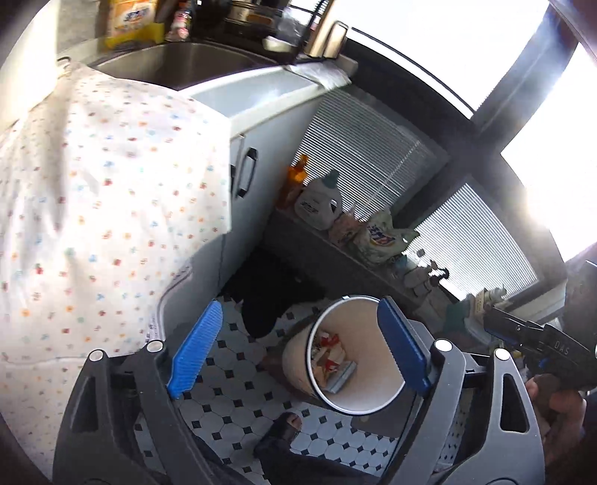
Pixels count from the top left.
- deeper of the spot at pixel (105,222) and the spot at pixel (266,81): The spot at pixel (266,81).
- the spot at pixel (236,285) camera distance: 106.7 centimetres.
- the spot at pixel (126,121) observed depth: 16.2 centimetres.
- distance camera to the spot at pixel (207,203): 26.9 centimetres.
